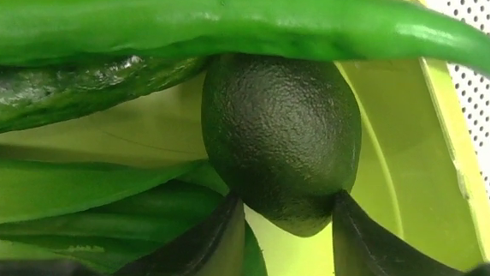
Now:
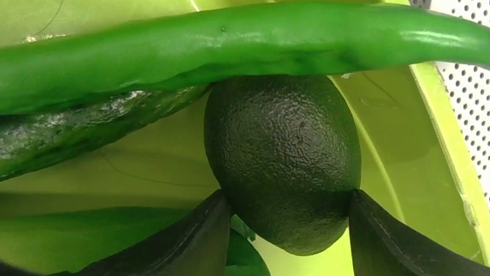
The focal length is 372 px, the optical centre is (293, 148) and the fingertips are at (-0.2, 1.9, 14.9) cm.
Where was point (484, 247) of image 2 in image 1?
[479, 234]
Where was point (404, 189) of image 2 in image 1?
[400, 166]
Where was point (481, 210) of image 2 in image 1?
[476, 190]
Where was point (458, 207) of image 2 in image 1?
[454, 185]
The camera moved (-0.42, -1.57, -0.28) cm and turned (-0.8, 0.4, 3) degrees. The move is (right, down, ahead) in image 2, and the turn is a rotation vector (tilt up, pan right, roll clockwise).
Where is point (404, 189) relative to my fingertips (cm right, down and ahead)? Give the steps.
Same point in image 1: (400, 166)
Lens distortion: small
With the camera's turn undone = (400, 166) rotated by (0.8, -0.4, -3) degrees = (398, 155)
Parallax in y = 155 - 189 = -34 px
Pixels from centre = 155 - 148 = 7 px
Depth = (focal length * move down - pixels from centre * move ahead) / parallax = (372 * (-1.57) - 7 * (-0.28)) / (-34) = (-584.04 - (-1.96)) / (-34) = -582.08 / (-34) = 17.1 cm
Right of the camera = (x - centre x) * depth / focal length = (404 - 293) * 17.1 / 372 = 5.1 cm
Down from the camera = (y - centre y) * depth / focal length = (189 - 148) * 17.1 / 372 = 1.9 cm
Offset = (right, down, depth) - fingertips = (5.1, 1.9, 17.1) - (-0.2, 1.9, 14.9) = (5.3, 0.0, 2.2) cm
Between the fingers? no
